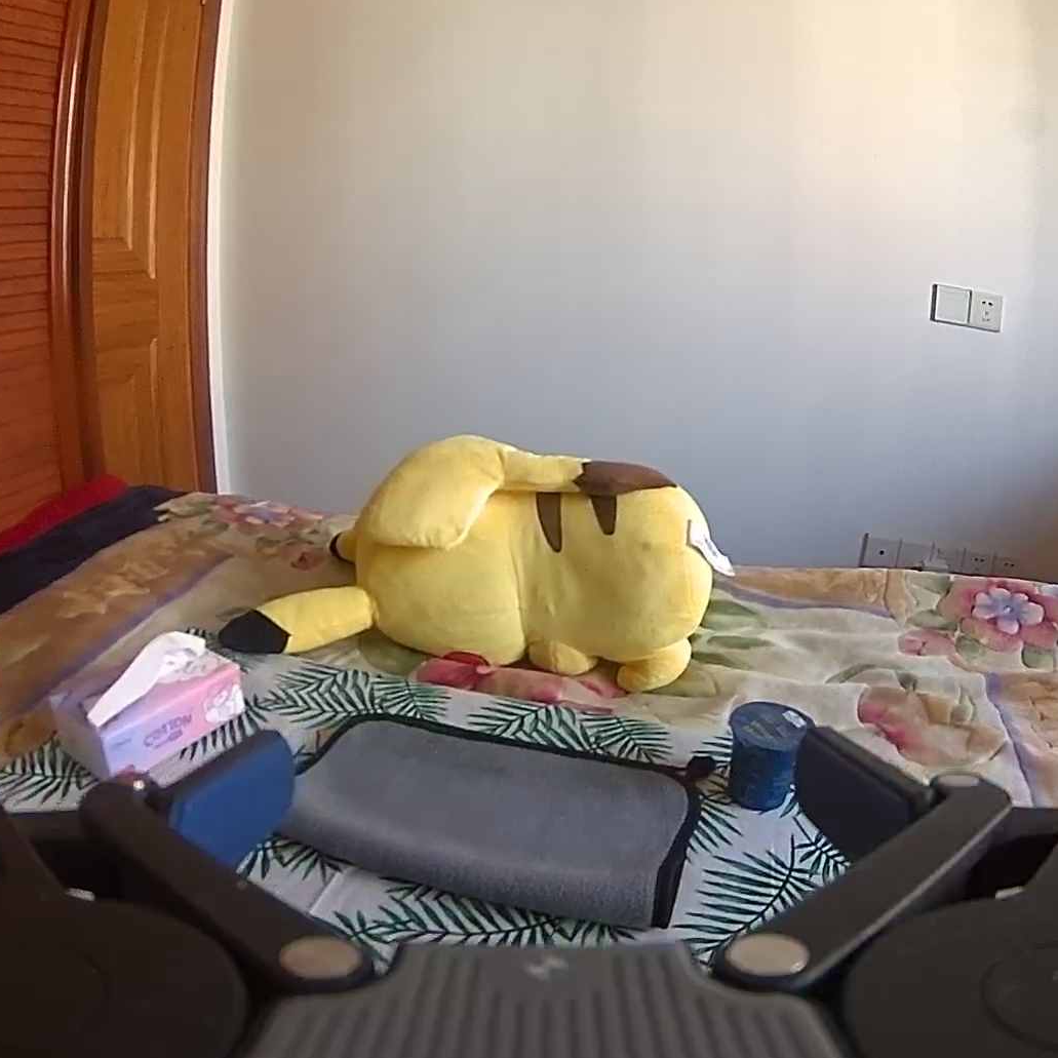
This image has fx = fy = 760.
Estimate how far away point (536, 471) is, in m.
0.77
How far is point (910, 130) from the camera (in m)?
1.32
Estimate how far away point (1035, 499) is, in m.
1.50
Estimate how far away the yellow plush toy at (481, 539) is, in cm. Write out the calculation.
Real size ≈ 22.0 cm
Endpoints: (470, 651), (491, 440)
Apparent size = sqrt((491 - 470)^2 + (651 - 440)^2) = 212 px
Depth = focal length * real size / apparent size = 760 * 22.0 / 212 = 78.9 cm
